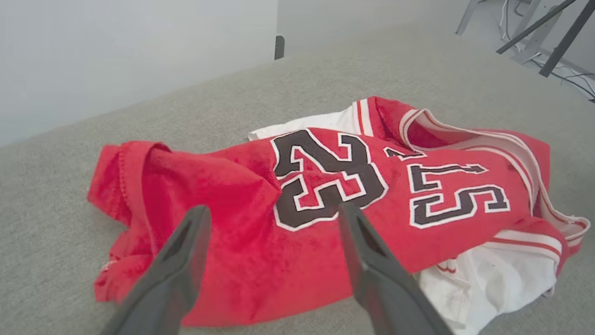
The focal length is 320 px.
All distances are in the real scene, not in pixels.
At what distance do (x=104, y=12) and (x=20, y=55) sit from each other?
123mm

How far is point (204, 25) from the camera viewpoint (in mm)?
542

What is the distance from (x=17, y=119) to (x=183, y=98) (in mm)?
290

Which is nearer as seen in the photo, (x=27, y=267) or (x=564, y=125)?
(x=27, y=267)

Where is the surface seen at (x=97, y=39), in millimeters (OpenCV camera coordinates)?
(-290, -185, 444)

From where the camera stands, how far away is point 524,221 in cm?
22.5

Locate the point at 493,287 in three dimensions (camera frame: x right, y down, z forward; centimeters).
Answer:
(12.9, 7.9, 22.0)

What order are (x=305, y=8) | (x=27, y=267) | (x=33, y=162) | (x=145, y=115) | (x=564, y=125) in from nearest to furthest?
(x=27, y=267)
(x=33, y=162)
(x=145, y=115)
(x=564, y=125)
(x=305, y=8)

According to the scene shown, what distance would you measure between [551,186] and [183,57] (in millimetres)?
549

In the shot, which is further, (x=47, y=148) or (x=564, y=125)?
(x=564, y=125)

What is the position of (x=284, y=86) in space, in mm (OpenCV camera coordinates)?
(-16, -96, 387)

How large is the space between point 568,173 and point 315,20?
0.64 m

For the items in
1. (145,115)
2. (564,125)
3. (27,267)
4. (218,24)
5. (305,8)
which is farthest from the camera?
(305,8)

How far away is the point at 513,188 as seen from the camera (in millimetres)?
224

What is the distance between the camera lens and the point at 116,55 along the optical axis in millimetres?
476

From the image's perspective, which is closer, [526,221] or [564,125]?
[526,221]

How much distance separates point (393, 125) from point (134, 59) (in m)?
0.42

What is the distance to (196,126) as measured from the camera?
0.32 metres

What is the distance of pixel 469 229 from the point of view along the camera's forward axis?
0.20m

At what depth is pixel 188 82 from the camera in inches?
23.38

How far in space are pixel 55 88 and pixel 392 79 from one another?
477 millimetres

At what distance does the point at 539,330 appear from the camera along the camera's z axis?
0.744 feet

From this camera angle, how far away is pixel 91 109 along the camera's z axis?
0.50 meters
